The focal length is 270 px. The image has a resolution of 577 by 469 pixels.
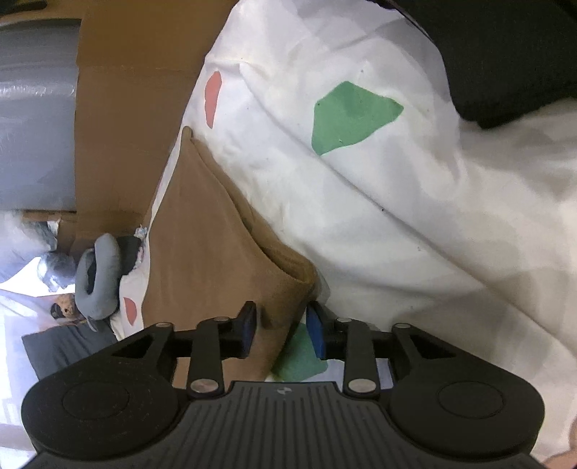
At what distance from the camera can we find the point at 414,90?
9.8 centimetres

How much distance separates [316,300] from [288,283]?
18mm

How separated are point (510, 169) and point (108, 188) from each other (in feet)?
2.336

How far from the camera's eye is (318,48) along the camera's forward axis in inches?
5.90

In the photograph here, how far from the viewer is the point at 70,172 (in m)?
0.496

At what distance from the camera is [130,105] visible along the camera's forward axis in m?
0.363

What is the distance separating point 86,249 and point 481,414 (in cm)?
99.3

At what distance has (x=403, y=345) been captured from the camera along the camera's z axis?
0.246 ft

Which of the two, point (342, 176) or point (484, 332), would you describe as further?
point (342, 176)

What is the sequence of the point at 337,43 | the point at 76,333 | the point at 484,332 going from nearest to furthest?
the point at 484,332 < the point at 337,43 < the point at 76,333

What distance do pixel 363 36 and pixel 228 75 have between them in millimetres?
196

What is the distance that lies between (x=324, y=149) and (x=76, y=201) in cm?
69.4

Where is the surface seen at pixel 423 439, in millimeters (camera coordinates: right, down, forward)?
(27, 38, 37)

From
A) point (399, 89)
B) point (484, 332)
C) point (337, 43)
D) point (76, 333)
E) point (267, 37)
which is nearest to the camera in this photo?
point (484, 332)

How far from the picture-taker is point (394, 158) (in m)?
0.108

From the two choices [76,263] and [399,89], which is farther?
[76,263]

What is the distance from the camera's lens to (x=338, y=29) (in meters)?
0.135

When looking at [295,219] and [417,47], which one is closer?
[417,47]

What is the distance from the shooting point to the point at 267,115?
198 mm

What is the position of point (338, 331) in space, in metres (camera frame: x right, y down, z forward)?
(0.020, 0.033, 0.098)

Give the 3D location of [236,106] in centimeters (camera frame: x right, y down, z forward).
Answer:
(-4.8, -13.8, 24.2)

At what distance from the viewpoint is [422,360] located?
0.064 metres

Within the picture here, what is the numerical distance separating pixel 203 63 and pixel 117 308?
725 mm
